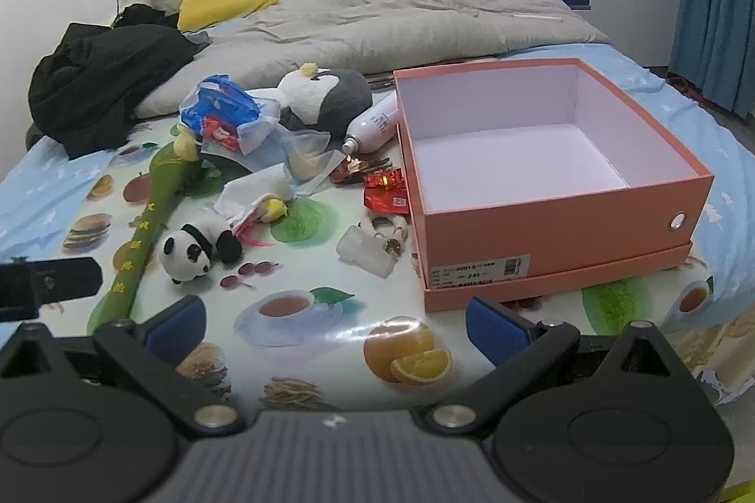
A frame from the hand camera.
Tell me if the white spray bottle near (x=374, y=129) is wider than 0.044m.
Yes.
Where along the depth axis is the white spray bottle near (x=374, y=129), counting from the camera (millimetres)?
609mm.
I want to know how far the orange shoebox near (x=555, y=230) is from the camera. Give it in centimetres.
31.3cm.
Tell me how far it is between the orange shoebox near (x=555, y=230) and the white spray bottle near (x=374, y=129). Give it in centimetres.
35.1cm.
